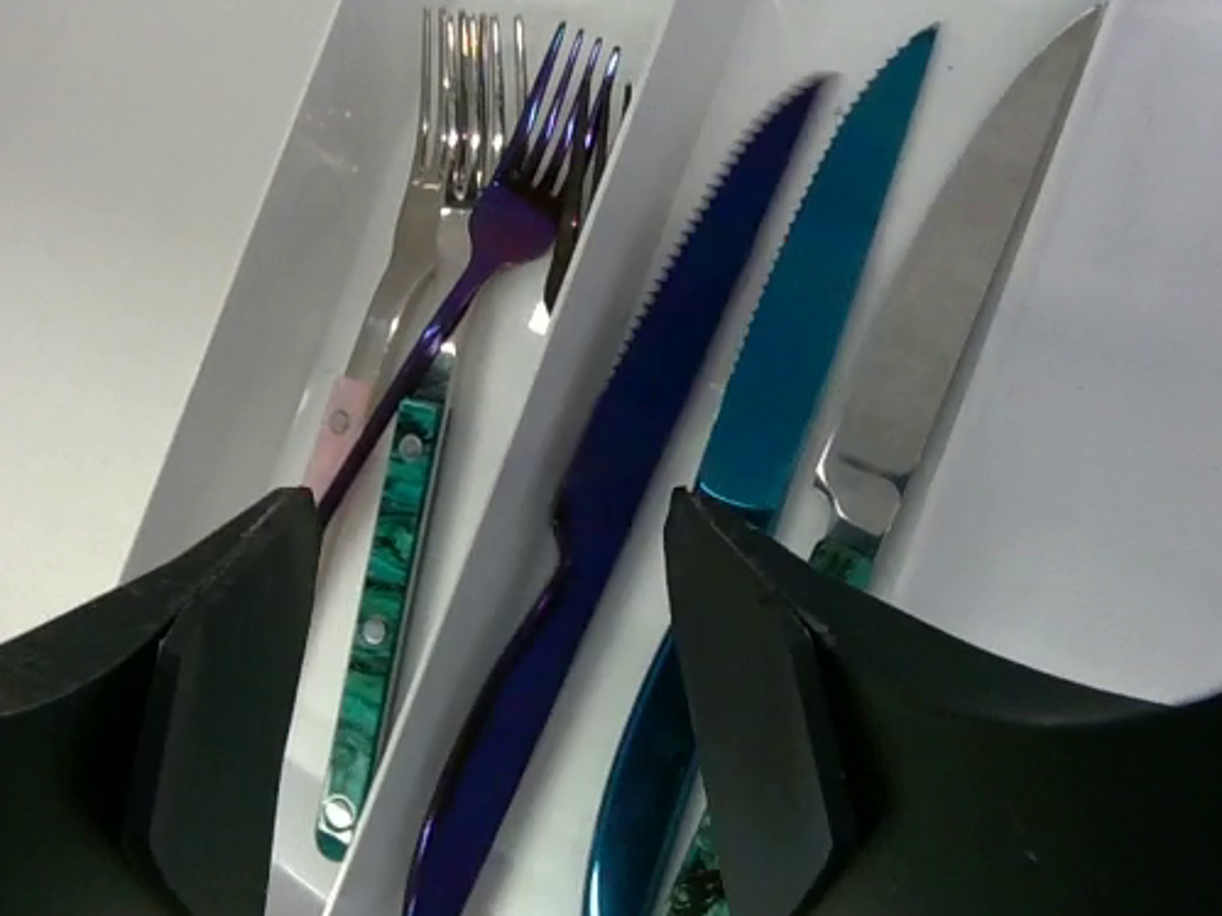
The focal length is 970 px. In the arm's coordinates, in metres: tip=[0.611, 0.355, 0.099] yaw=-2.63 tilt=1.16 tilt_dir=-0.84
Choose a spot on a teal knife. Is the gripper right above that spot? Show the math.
Teal knife: at (806, 344)
Spot straight below the gripper: (652, 547)
Gap right in the image: about 0.037 m
Gap up in the image: about 0.042 m
Image right, in the arm's axes = (cos(yaw), sin(yaw)) = (cos(-2.63), sin(-2.63)) = (-0.872, -0.490)
Image up, in the arm's axes = (-sin(yaw), cos(yaw)) = (0.490, -0.872)
Move = gap right * image right + gap up * image up = 0.037 * (-0.872, -0.490) + 0.042 * (0.490, -0.872) = (-0.012, -0.055) m
Target = tip + move = (0.611, 0.355) + (-0.012, -0.055) = (0.599, 0.300) m
Length of the move = sqrt((-0.012)^2 + (-0.055)^2) = 0.056 m
Lined up (within 0.02 m)? 0.056 >= 0.02, so no
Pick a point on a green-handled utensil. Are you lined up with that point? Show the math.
Green-handled utensil: at (378, 613)
Spot straight below the gripper: (652, 547)
Gap right in the image: about -0.070 m
Gap up in the image: about -0.013 m
Image right, in the arm's axes = (cos(yaw), sin(yaw)) = (cos(-2.63), sin(-2.63)) = (-0.872, -0.490)
Image up, in the arm's axes = (-sin(yaw), cos(yaw)) = (0.490, -0.872)
Move = gap right * image right + gap up * image up = -0.070 * (-0.872, -0.490) + (-0.013) * (0.490, -0.872) = (0.055, 0.046) m
Target = tip + move = (0.611, 0.355) + (0.055, 0.046) = (0.666, 0.401) m
Length of the move = sqrt(0.055^2 + 0.046^2) = 0.072 m
Lined up (within 0.02 m)? 0.072 >= 0.02, so no
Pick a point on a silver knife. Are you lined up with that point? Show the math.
Silver knife: at (966, 270)
Spot straight below the gripper: (652, 547)
Gap right in the image: about 0.070 m
Gap up in the image: about 0.053 m
Image right, in the arm's axes = (cos(yaw), sin(yaw)) = (cos(-2.63), sin(-2.63)) = (-0.872, -0.490)
Image up, in the arm's axes = (-sin(yaw), cos(yaw)) = (0.490, -0.872)
Move = gap right * image right + gap up * image up = 0.070 * (-0.872, -0.490) + 0.053 * (0.490, -0.872) = (-0.035, -0.081) m
Target = tip + move = (0.611, 0.355) + (-0.035, -0.081) = (0.576, 0.274) m
Length of the move = sqrt((-0.035)^2 + (-0.081)^2) = 0.088 m
Lined up (within 0.02 m)? 0.088 >= 0.02, so no
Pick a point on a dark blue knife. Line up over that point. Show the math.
Dark blue knife: at (655, 417)
Spot straight below the gripper: (652, 547)
Gap right in the image: about 0.003 m
Gap up in the image: about 0.029 m
Image right, in the arm's axes = (cos(yaw), sin(yaw)) = (cos(-2.63), sin(-2.63)) = (-0.872, -0.490)
Image up, in the arm's axes = (-sin(yaw), cos(yaw)) = (0.490, -0.872)
Move = gap right * image right + gap up * image up = 0.003 * (-0.872, -0.490) + 0.029 * (0.490, -0.872) = (0.012, -0.027) m
Target = tip + move = (0.611, 0.355) + (0.012, -0.027) = (0.623, 0.328) m
Length of the move = sqrt(0.012^2 + (-0.027)^2) = 0.030 m
Lined up before moving (within 0.02 m)? 0.030 >= 0.02, so no
